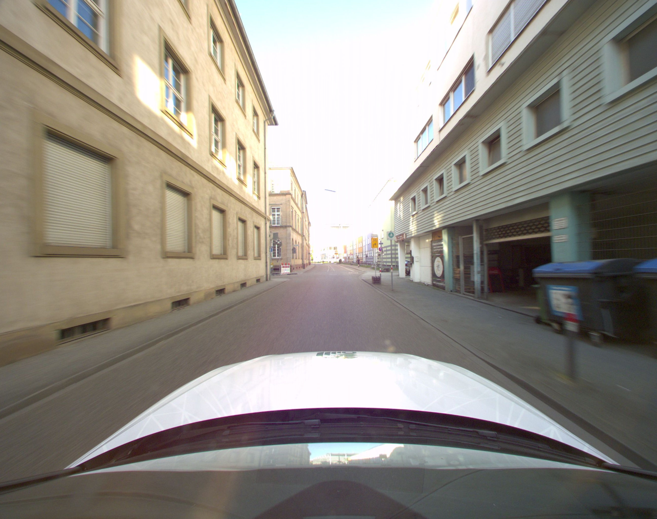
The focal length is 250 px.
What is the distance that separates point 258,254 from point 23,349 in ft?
43.9

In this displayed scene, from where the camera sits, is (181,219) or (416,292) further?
(416,292)

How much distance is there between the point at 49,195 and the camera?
4.26 metres

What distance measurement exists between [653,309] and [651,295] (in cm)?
19

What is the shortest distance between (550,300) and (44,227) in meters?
9.38

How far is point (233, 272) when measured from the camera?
12165 mm

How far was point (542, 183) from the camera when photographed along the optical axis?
19.6 ft

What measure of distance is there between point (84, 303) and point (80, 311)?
0.17m

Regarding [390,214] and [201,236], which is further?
[390,214]

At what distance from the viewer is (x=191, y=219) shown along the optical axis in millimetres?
8503

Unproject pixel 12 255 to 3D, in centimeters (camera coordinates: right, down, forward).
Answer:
(-489, -4, 375)

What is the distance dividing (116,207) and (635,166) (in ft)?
33.2

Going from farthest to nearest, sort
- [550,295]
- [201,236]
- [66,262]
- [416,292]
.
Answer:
[416,292] → [201,236] → [550,295] → [66,262]

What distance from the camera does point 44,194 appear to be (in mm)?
4204

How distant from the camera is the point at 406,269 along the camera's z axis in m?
22.4

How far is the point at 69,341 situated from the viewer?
4618 millimetres

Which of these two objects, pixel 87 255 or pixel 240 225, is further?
pixel 240 225

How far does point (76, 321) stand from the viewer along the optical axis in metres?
4.63

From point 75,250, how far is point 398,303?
869 centimetres

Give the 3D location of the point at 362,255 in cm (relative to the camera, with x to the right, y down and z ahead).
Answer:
(780, -80, 6530)

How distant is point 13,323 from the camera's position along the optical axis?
377cm

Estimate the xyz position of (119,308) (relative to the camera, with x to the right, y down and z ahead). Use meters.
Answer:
(-4.79, 1.12, 5.52)

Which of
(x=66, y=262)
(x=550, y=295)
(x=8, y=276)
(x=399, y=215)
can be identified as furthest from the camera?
(x=399, y=215)
